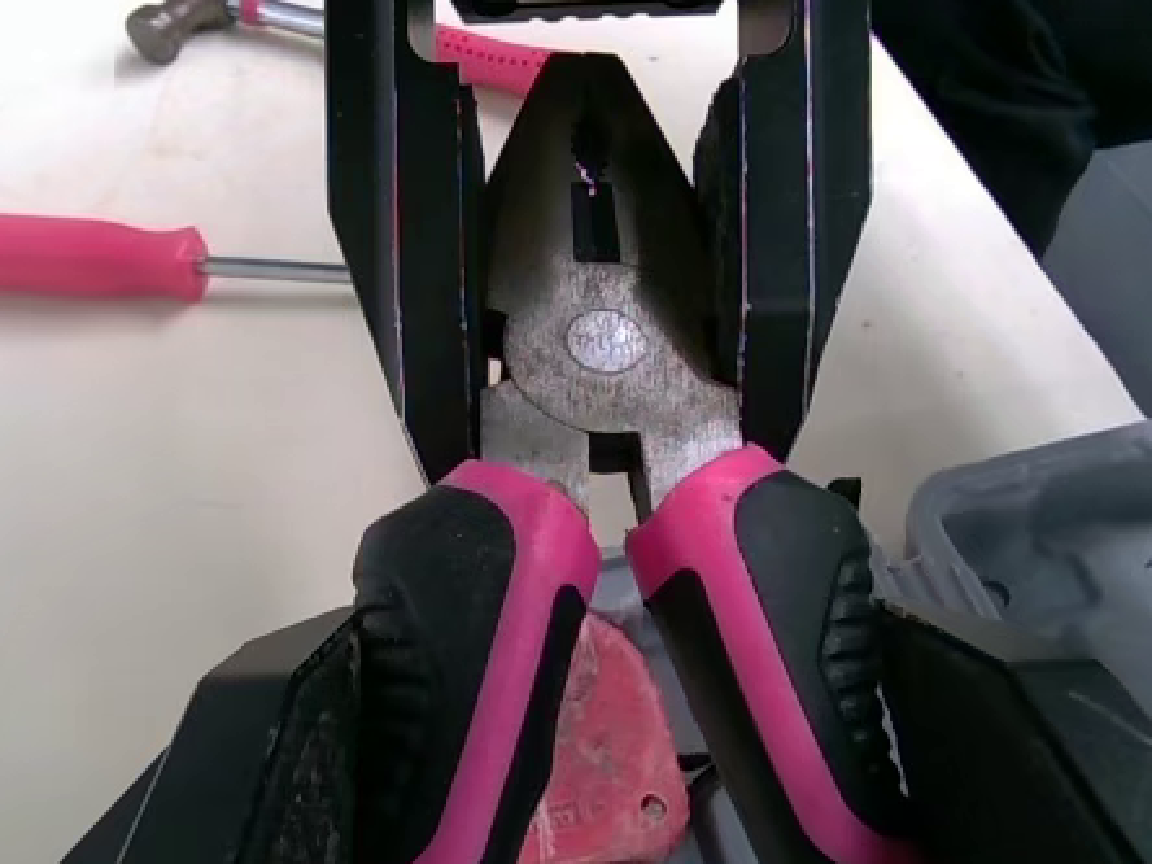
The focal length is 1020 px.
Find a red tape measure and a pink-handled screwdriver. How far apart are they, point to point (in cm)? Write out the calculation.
Red tape measure: at (592, 784), depth ≈ 18.7 cm
Pink-handled screwdriver: at (60, 252), depth ≈ 30.3 cm
Offset in the image plane ≈ 20.1 cm
Depth offset = 30.3 - 18.7 = 11.6 cm
Straight-line distance = √(offset in the image plane² + depth offset²) = √(20.1² + 11.6²) = 23.2 cm
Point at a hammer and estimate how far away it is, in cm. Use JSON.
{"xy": [180, 16], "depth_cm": 38.2}
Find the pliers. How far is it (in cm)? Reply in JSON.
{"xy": [598, 338], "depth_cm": 10.7}
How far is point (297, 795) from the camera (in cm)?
7.0
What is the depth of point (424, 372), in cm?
10.3
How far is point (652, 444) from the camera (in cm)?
10.3
